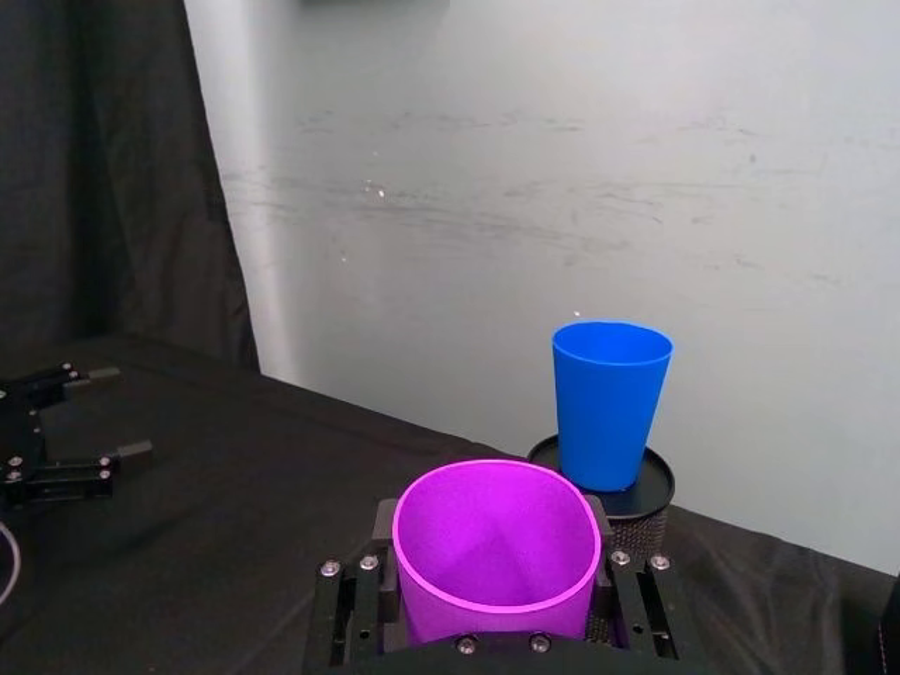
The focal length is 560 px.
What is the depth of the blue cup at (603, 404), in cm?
28.8
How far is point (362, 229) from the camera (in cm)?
88.7
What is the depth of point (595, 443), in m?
0.29
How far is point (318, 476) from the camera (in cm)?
48.2
